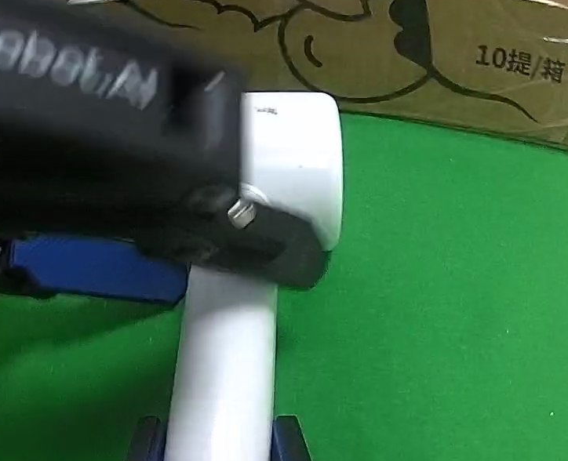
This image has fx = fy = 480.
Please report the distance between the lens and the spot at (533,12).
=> Roughly 7.2 inches.
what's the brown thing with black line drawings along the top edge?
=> It's a cardboard box with printed artwork and text.
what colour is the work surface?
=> bright green
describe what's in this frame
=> A white object with a long rounded handle sits over a green surface, partly hidden by a black robot arm part, with a printed carton behind it.
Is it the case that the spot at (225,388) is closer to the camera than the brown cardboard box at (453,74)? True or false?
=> True.
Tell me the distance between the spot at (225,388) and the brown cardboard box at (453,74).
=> Roughly 7.3 inches.
